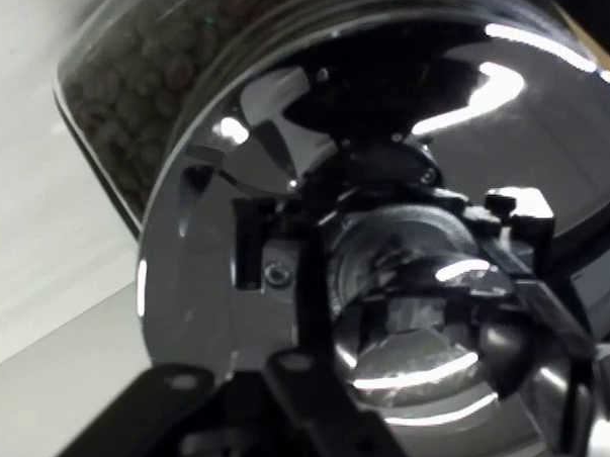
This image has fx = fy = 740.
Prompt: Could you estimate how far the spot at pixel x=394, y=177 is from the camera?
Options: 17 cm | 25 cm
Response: 17 cm

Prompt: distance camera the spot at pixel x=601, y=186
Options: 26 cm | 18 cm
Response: 18 cm

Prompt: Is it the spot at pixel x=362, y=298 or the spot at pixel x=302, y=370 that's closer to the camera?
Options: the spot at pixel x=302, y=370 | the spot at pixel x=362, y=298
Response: the spot at pixel x=302, y=370

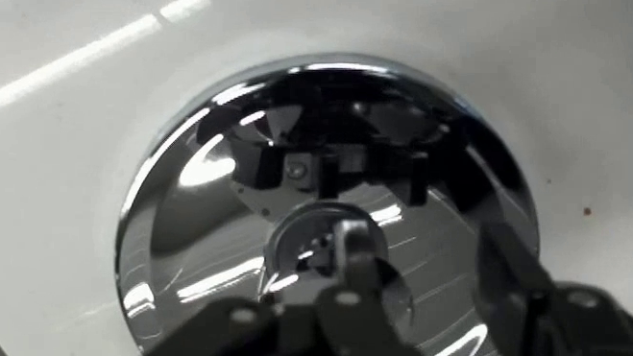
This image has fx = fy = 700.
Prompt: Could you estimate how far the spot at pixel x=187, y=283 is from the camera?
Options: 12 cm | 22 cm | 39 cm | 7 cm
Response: 22 cm

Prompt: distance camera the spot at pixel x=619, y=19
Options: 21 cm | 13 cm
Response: 21 cm

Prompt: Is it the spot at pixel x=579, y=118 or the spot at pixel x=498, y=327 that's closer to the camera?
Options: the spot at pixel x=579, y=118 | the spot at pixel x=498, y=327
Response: the spot at pixel x=498, y=327

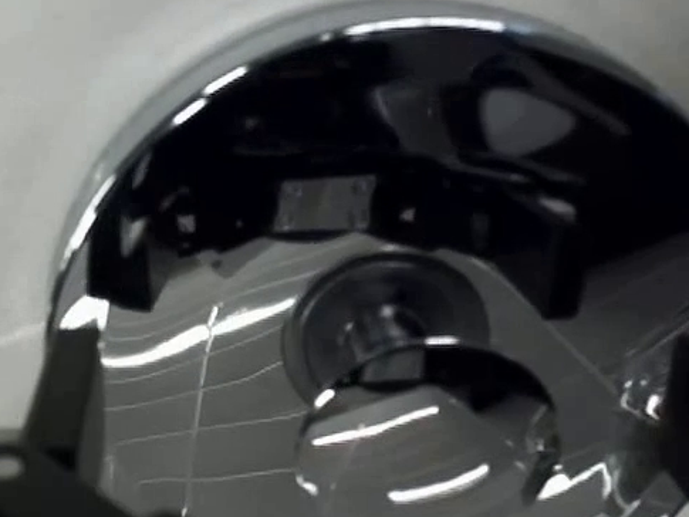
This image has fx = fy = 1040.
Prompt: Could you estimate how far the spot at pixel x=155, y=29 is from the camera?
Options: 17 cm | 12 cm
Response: 17 cm

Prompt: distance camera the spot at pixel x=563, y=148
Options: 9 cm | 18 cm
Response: 18 cm

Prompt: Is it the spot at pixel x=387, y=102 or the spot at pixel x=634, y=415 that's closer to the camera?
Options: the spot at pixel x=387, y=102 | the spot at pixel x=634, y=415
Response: the spot at pixel x=387, y=102

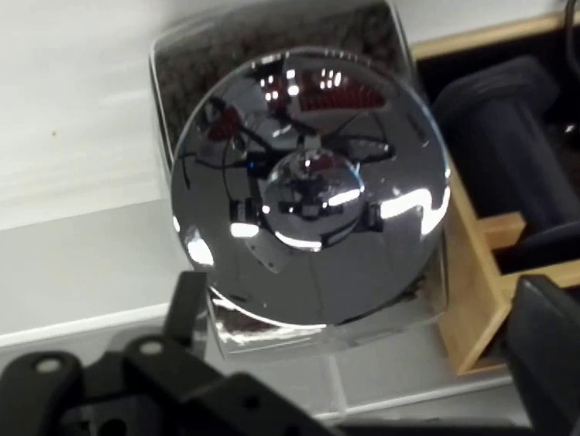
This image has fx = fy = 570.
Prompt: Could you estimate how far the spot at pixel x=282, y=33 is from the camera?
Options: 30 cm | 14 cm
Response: 30 cm

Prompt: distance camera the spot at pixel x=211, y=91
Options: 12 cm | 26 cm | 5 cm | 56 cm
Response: 26 cm

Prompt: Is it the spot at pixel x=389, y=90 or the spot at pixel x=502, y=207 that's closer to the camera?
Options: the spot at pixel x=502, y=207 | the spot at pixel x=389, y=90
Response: the spot at pixel x=389, y=90

